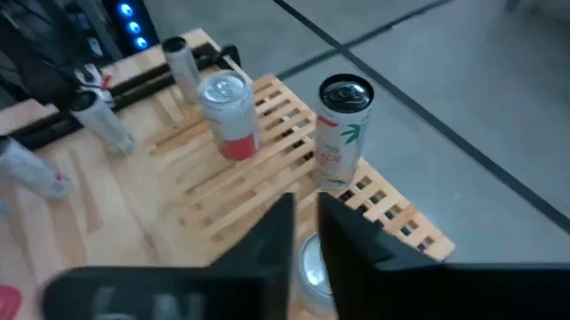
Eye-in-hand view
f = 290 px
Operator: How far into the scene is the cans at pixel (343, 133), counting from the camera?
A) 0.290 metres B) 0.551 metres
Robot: A
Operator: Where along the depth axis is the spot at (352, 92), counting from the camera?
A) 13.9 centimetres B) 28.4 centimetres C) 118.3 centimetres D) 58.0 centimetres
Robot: B
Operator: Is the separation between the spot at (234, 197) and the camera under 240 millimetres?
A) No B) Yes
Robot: A
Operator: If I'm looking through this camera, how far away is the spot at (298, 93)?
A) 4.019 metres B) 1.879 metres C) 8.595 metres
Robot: B
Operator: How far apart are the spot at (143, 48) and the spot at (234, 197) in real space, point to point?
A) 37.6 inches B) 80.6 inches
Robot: B
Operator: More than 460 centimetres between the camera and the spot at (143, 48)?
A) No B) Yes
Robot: A
